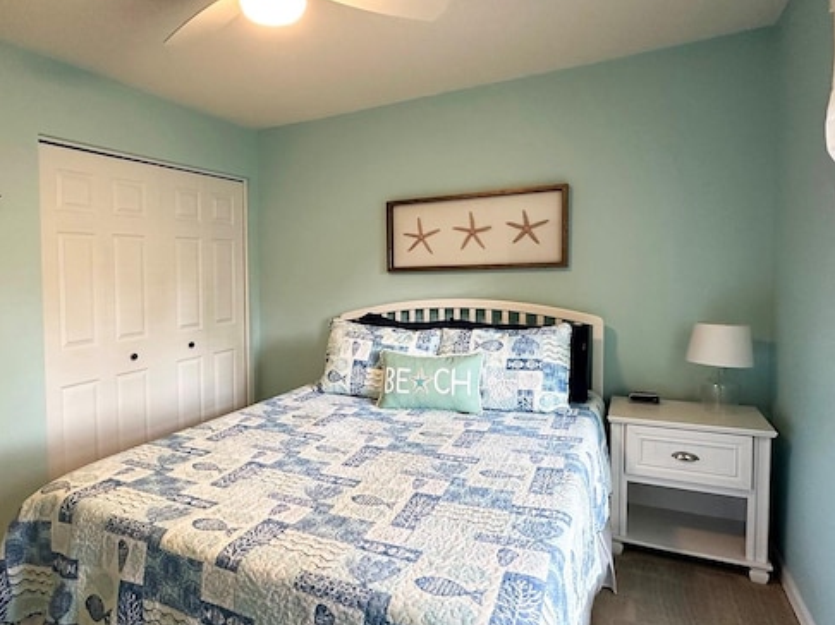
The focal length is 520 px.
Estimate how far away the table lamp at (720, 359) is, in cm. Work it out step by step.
Edge pixels: (719, 323), (720, 405)
Physical size ≈ 36.1 cm
Size in the image = √((720 - 719)² + (405 - 323)²) = 82 px
Depth = focal length · physical size / size in the image = 520 · 36.1 / 82 = 228.9 cm
